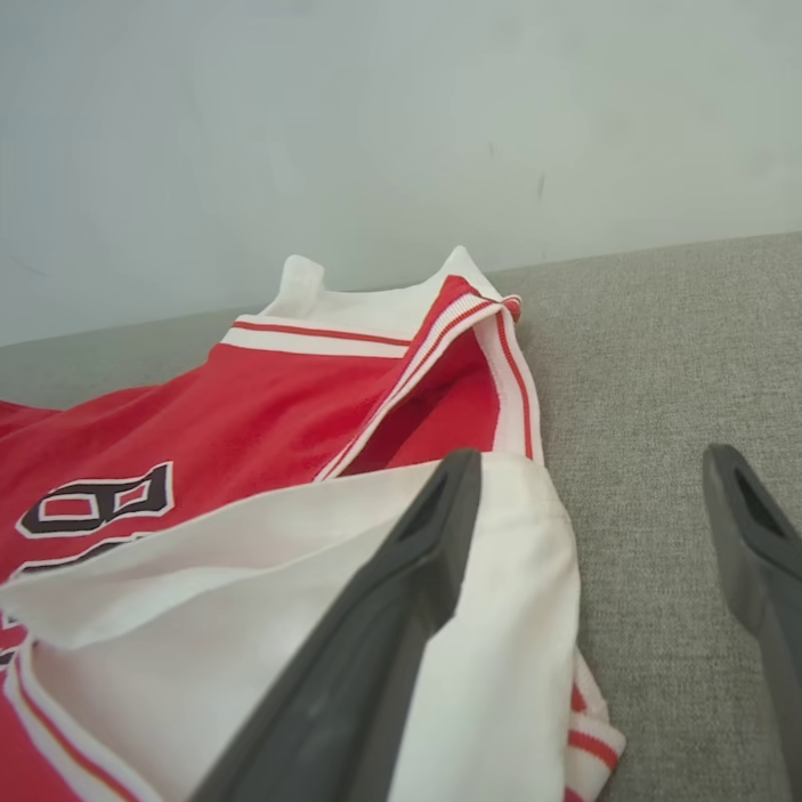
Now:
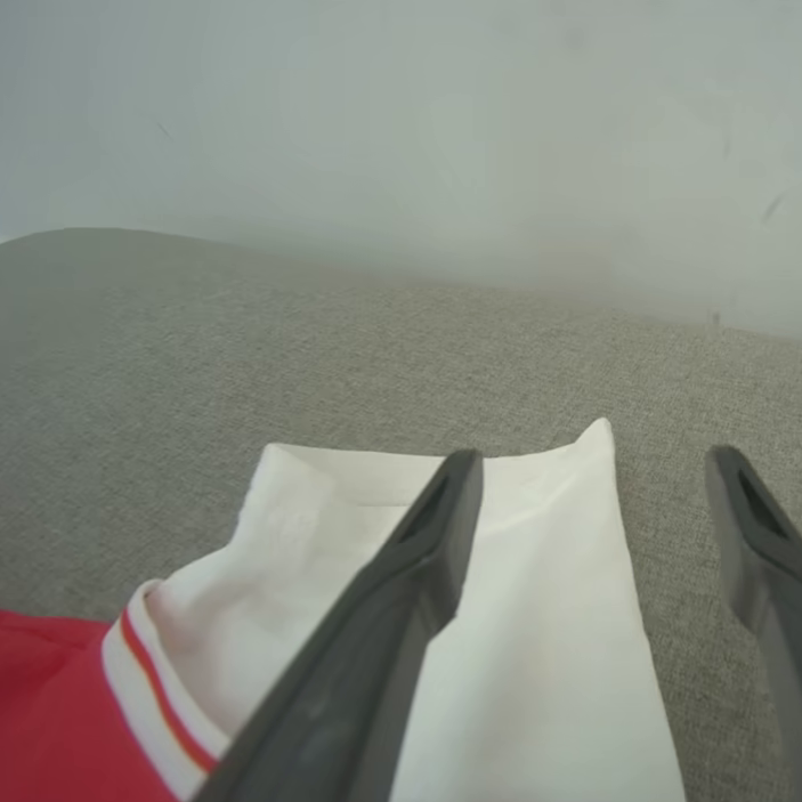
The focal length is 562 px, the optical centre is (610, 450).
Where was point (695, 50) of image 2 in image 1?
[458, 117]
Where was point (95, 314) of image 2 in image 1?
[40, 390]
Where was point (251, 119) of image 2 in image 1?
[121, 252]
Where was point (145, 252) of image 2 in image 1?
[64, 352]
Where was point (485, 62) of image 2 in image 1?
[308, 160]
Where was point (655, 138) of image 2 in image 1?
[451, 185]
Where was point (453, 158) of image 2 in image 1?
[302, 240]
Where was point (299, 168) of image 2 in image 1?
[172, 283]
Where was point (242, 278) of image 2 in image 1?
[151, 344]
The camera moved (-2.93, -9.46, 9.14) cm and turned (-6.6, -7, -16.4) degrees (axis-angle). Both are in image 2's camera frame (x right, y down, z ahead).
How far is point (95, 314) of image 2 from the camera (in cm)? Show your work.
In image 1: (40, 390)
Lens distortion: too large to triangulate
Depth ≈ 24.1 cm
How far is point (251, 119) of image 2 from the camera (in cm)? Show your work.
In image 1: (121, 252)
Lens distortion: too large to triangulate
Depth ≈ 44.8 cm
